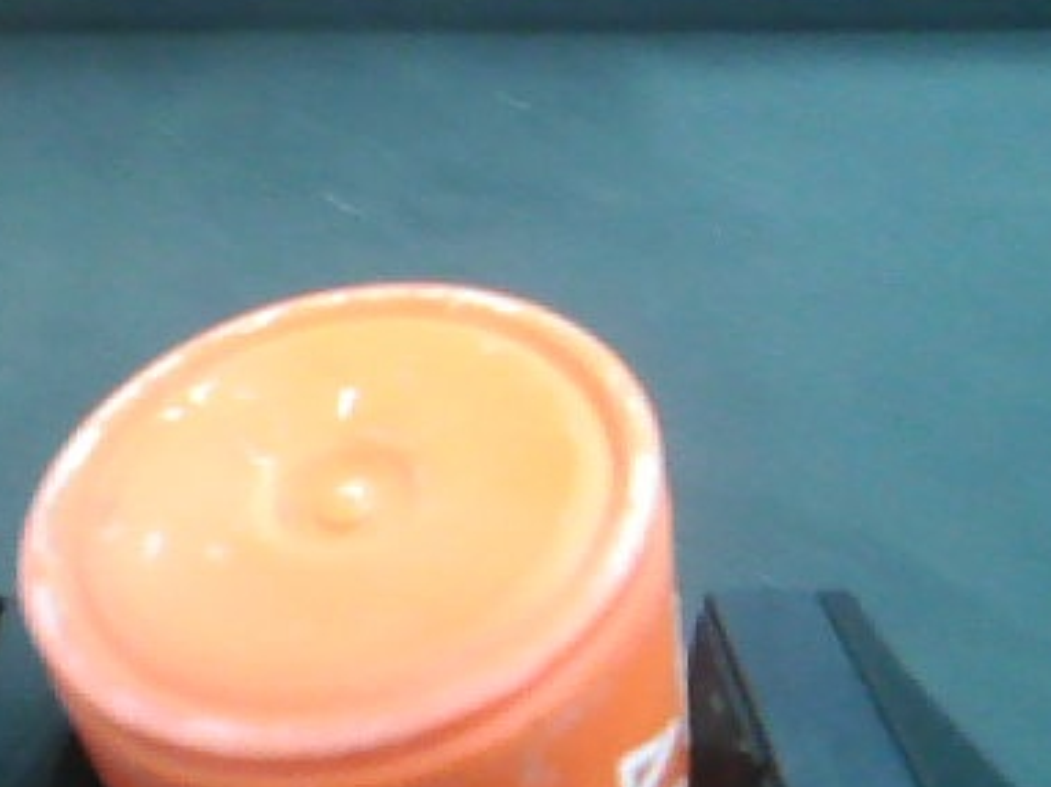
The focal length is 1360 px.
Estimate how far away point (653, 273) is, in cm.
60.7
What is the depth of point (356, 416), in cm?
12.0
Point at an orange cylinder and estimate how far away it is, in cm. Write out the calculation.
Position in the image: (350, 601)
Opposite edges: (59, 692), (679, 638)
Size in pixels = √((679 − 59)² + (692 − 638)²) = 622 px
Real size ≈ 4.6 cm
Depth = focal length × real size ÷ size in pixels = 1360 × 4.6 ÷ 622 = 10.1 cm
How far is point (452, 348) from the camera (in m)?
0.126
